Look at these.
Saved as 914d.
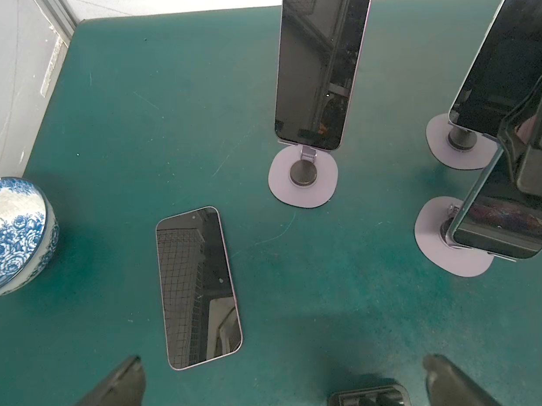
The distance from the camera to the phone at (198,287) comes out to 299 millimetres.
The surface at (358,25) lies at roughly 198 millimetres from the camera.
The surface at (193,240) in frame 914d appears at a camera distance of 324 millimetres.
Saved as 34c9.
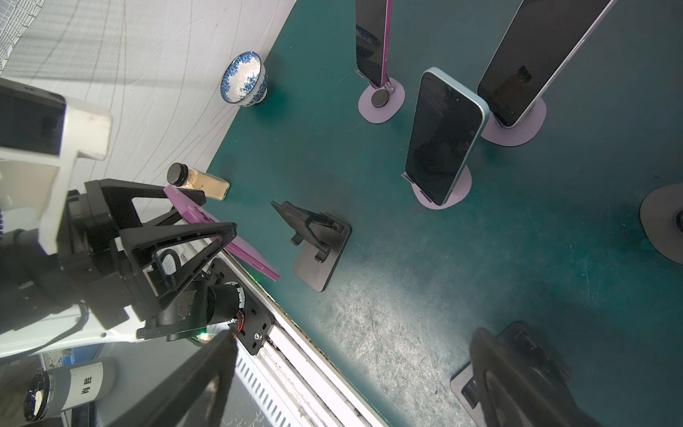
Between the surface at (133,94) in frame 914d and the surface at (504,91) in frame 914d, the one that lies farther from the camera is the surface at (133,94) in frame 914d.
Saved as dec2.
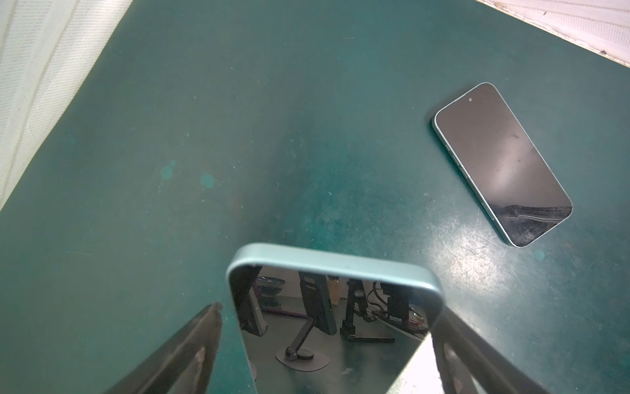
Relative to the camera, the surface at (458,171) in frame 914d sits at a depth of 341 millimetres.
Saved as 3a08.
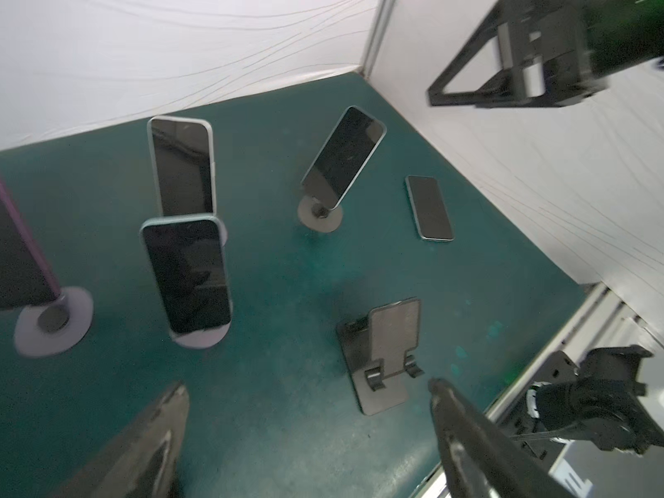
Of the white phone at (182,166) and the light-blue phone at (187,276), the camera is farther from the white phone.
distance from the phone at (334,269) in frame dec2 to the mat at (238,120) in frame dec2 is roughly 219 millimetres
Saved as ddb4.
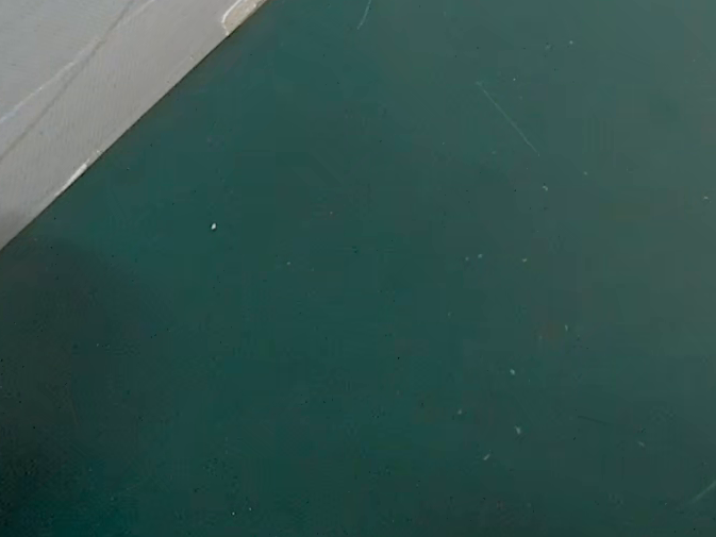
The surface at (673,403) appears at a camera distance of 185 millimetres.
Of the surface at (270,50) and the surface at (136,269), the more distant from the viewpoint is the surface at (270,50).
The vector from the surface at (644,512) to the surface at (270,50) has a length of 252 millimetres.
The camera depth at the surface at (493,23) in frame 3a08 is 200 millimetres.
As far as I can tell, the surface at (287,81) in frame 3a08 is 678 millimetres from the camera.
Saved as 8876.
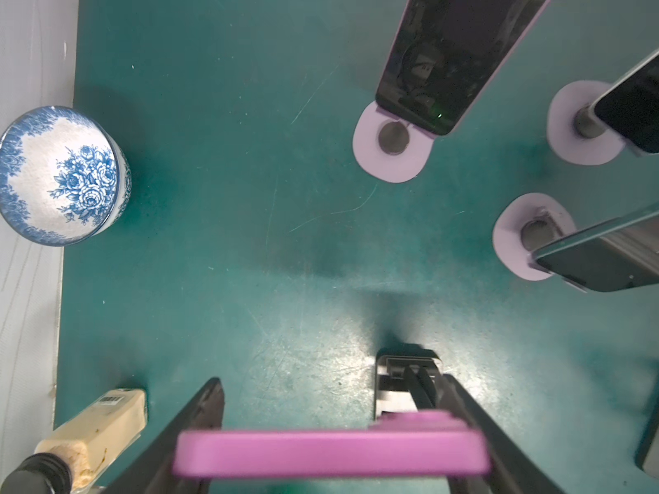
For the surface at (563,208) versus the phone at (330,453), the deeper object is the surface at (563,208).
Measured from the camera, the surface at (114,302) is 306 millimetres away.
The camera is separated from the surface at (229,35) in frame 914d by 472 millimetres.
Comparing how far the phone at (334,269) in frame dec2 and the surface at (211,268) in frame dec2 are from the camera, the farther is the surface at (211,268) in frame dec2.
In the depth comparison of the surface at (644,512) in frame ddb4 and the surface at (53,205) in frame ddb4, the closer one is the surface at (644,512) in frame ddb4.
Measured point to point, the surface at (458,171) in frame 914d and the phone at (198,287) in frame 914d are 321 millimetres apart.
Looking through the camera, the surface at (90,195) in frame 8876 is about 291 millimetres away.
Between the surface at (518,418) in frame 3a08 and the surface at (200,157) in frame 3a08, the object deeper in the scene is the surface at (518,418) in frame 3a08.
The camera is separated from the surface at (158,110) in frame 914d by 416 millimetres.
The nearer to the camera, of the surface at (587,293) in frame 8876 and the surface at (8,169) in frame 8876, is the surface at (8,169) in frame 8876.
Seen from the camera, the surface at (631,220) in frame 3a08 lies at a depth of 522 millimetres.
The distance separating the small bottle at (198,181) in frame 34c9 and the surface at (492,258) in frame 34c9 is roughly 540 millimetres.
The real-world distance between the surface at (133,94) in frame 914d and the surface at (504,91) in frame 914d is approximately 451 millimetres.
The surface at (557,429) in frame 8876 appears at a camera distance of 305 millimetres.
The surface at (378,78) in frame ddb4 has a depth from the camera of 314 millimetres.
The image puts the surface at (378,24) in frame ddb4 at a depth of 342 millimetres.
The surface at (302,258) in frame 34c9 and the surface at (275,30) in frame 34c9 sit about 550 millimetres from each other.
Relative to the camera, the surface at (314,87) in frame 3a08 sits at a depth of 694 millimetres.
